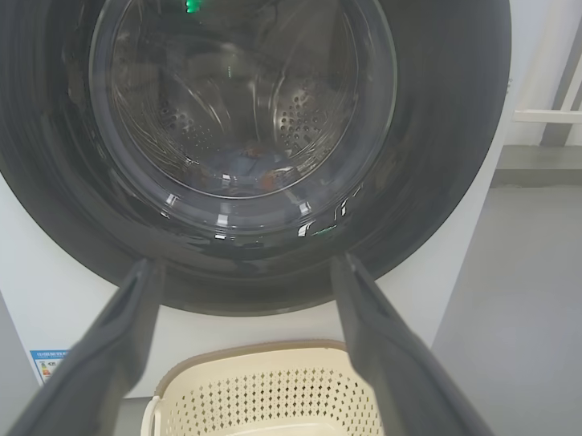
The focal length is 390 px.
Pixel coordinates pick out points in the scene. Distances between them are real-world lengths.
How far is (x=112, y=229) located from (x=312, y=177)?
22.9 cm

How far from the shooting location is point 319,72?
40.5 centimetres

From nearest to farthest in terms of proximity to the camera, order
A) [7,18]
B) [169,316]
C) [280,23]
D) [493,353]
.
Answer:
1. [7,18]
2. [280,23]
3. [169,316]
4. [493,353]

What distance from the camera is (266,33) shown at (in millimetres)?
383

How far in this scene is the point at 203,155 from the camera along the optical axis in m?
0.439

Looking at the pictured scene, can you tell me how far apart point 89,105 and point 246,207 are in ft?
0.655

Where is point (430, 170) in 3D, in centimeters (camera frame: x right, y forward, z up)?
(14.2, 41.6, 4.9)

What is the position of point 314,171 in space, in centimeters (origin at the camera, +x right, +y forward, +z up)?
(2.6, 45.9, 5.4)

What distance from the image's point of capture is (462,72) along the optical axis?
37.8 centimetres

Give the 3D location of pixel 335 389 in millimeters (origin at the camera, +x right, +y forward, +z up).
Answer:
(62, 560, -244)

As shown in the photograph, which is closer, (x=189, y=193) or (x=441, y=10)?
(x=441, y=10)

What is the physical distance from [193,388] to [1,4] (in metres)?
0.464

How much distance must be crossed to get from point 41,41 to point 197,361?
39.9 centimetres

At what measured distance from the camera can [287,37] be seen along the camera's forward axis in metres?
0.385

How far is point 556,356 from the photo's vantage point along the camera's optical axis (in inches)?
29.60

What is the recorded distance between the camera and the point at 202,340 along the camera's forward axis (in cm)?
52.6

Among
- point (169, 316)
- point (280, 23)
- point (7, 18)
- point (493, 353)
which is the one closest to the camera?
point (7, 18)

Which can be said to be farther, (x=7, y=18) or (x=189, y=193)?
(x=189, y=193)

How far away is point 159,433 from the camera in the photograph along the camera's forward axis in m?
0.423

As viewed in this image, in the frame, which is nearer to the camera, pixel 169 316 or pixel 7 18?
pixel 7 18

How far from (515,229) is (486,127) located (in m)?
0.919

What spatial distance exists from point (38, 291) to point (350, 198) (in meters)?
0.393

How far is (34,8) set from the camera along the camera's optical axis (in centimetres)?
30.3
